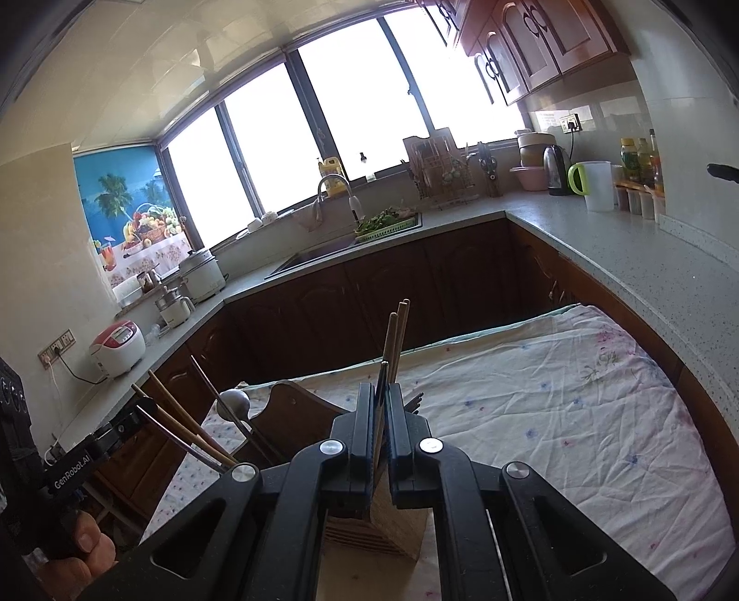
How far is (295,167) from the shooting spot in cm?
170.6

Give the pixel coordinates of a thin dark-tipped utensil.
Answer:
[381,377]

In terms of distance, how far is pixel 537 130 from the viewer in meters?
1.27

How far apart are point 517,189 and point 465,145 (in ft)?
1.34

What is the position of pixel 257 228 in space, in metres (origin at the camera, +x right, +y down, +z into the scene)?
(-0.806, -0.610, 1.764)

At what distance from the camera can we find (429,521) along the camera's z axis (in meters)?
0.23

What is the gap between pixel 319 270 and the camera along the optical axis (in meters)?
1.22

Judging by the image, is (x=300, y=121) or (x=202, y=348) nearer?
(x=202, y=348)

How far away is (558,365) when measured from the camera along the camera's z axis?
0.33 m

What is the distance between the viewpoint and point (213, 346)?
1.24 m

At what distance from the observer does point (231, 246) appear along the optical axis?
1.84m

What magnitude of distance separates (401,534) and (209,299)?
174.1cm

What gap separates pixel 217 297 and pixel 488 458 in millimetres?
1638

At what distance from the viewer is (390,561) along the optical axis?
0.20 m

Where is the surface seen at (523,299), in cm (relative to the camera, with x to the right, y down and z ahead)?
(61.2, -7.3, 106.5)

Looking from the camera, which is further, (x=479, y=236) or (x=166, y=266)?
(x=166, y=266)

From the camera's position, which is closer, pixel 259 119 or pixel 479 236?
pixel 479 236

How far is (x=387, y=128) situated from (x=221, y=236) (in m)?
1.50
